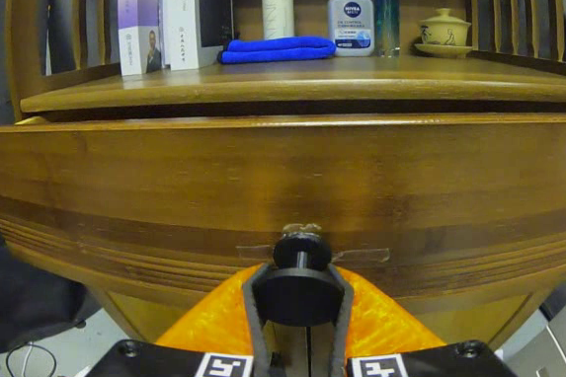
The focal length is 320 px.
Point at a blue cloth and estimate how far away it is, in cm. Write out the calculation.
Location: (277, 50)
Endpoints: (223, 53), (335, 46)
Apparent size = sqrt((335 - 223)^2 + (53 - 46)^2) = 112 px
Actual size: about 13.0 cm
Depth = focal length * actual size / apparent size = 320 * 13.0 / 112 = 37.1 cm
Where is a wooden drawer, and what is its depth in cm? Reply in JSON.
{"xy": [318, 193], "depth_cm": 14.0}
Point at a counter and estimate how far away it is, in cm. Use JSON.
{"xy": [318, 82], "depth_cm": 19.4}
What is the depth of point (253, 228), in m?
0.149
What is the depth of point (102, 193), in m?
0.151
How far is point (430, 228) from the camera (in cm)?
14.4
